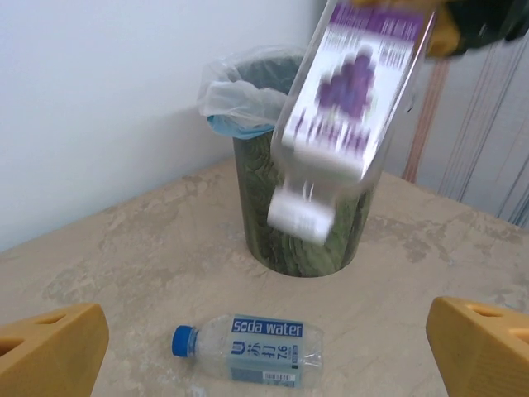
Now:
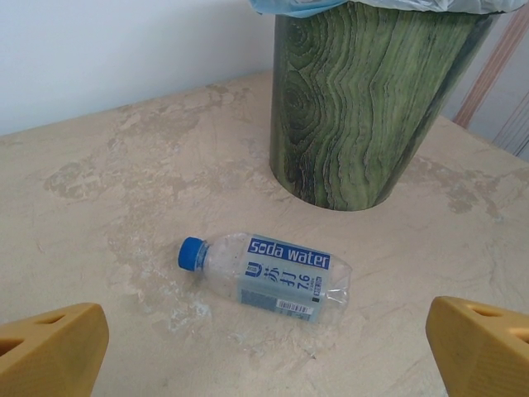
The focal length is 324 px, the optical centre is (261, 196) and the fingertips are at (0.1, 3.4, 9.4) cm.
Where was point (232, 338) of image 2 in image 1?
out of view
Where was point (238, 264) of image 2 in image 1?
[224, 344]
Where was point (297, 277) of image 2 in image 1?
[277, 348]
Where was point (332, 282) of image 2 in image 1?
[307, 348]
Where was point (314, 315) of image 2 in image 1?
[297, 381]
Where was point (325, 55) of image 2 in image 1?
[271, 160]
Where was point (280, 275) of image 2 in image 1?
[262, 349]
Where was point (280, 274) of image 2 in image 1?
[261, 348]
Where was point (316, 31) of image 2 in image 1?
[262, 144]
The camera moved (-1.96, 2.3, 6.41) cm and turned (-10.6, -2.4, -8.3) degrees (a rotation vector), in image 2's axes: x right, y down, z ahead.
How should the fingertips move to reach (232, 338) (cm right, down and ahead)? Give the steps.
In image 1: out of view, so can't triangulate
Depth ≈ 29.4 cm
Right of the camera = (x - centre x) × depth / focal length = (232 - 261) × 29.4 / 324 = -2.6 cm
Down from the camera = (y - centre y) × depth / focal length = (338 - 196) × 29.4 / 324 = 12.9 cm
Offset = (right, down, depth) - fingertips = (-2.6, 12.9, 29.4) - (0.1, 3.4, 9.4) = (-2.7, 9.5, 20.0) cm
Would closing now pinch that exact spot? no
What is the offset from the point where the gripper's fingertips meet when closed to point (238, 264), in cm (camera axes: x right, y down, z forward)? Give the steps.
In image 1: (224, 344)
Lens distortion: small
Without the rotation = (224, 344) rotated by (10.6, 2.4, 8.3) degrees = (224, 271)
Parallax in x = 224 - 238 = -14 px
Pixels from centre = 224 - 261 = -37 px
Depth = (focal length × move right - pixels from centre × move ahead) / parallax = (324 × (-1.96) - (-37) × 6.41) / (-14) = (-635.04 - (-237.17)) / (-14) = -397.87 / (-14) = 28.4 cm
Right of the camera = (x - centre x) × depth / focal length = (238 - 261) × 28.4 / 324 = -2.0 cm
Down from the camera = (y - centre y) × depth / focal length = (264 - 196) × 28.4 / 324 = 6.0 cm
Offset = (right, down, depth) - fingertips = (-2.0, 6.0, 28.4) - (0.1, 3.4, 9.4) = (-2.1, 2.6, 19.0) cm
Would closing now pinch that exact spot? no
